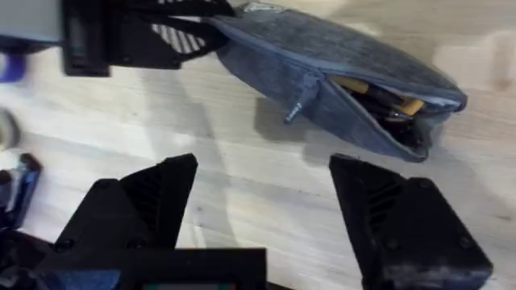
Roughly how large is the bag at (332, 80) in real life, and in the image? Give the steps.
Actual size ≈ 19.9 cm
Edge pixels: (227, 44), (445, 119)
Size in the image = √((445 - 227)² + (119 - 44)²) = 231 px
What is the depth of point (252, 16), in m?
0.26
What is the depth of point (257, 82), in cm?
29.1
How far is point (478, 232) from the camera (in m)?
0.30
